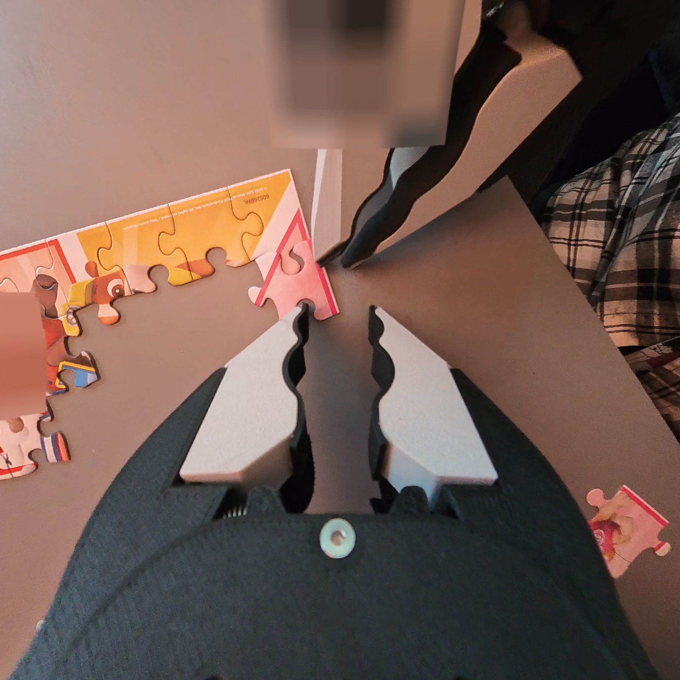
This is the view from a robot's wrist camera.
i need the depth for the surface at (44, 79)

The distance between the lens and the surface at (44, 79) is 14.0 cm.

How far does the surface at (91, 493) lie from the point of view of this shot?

The depth of the surface at (91, 493) is 16.4 cm.

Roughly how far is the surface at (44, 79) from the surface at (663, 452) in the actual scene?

From the surface at (44, 79) to the surface at (663, 452) it is 38.6 cm.

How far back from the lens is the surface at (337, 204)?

The range from the camera to the surface at (337, 204) is 10.6 cm.

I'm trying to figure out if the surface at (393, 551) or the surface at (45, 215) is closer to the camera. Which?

Between the surface at (393, 551) and the surface at (45, 215), the one more in the foreground is the surface at (393, 551).

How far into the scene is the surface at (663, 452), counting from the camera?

From the viewpoint of this photo, the surface at (663, 452) is 16.6 cm away.

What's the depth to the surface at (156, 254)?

The surface at (156, 254) lies at roughly 15.0 cm from the camera.

